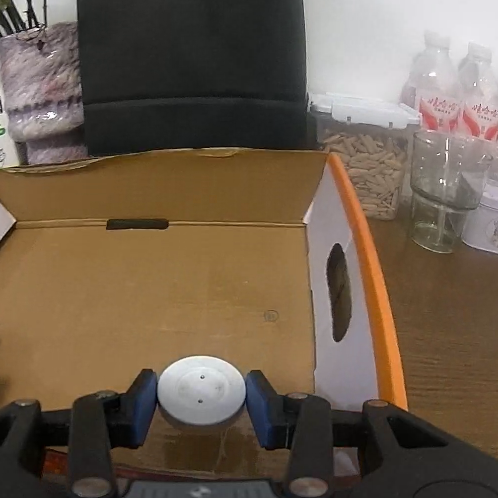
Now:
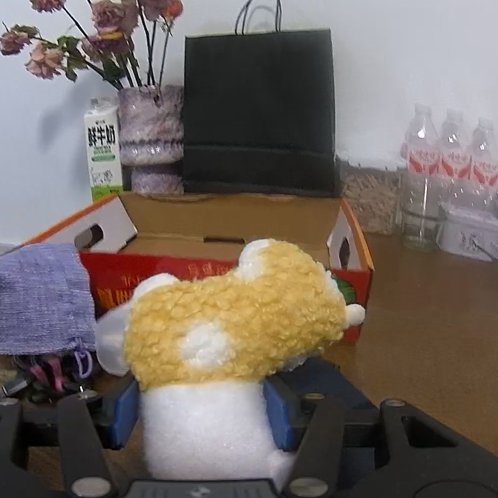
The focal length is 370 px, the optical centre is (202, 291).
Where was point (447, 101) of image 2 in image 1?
[466, 32]
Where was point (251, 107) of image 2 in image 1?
[176, 38]
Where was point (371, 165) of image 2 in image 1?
[367, 119]
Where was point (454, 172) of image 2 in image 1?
[480, 131]
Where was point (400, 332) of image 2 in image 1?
hidden
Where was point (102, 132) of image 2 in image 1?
out of view
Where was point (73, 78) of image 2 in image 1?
out of view
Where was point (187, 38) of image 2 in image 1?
out of view
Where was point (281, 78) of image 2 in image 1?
out of view
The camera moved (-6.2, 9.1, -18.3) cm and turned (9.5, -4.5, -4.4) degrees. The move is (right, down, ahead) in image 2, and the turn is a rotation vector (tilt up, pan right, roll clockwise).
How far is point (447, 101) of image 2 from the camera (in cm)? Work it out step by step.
Same point in image 1: (466, 32)
Lens distortion: too large to triangulate
Estimated depth ≈ 48.2 cm
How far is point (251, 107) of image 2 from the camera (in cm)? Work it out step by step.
Same point in image 1: (176, 38)
Lens distortion: too large to triangulate
Estimated depth ≈ 53.7 cm
